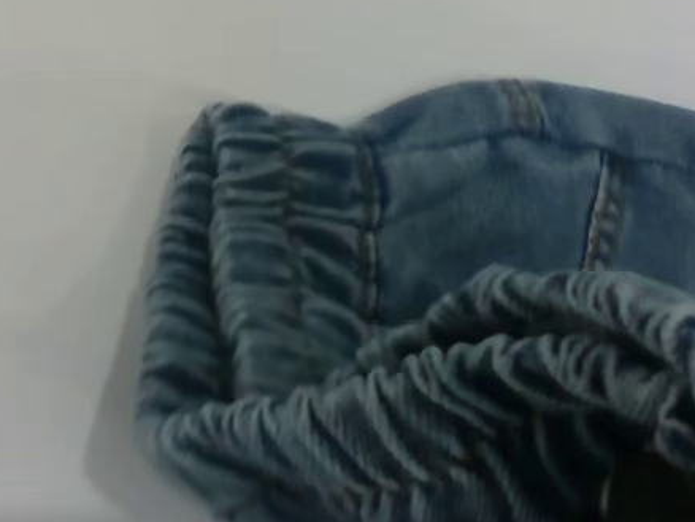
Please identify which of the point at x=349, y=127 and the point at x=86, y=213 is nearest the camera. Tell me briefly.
The nearer one is the point at x=86, y=213.

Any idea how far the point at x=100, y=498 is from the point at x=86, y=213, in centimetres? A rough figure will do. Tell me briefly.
About 8 centimetres, straight-line.

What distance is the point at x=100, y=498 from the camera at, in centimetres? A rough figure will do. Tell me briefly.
I'd say 24 centimetres.

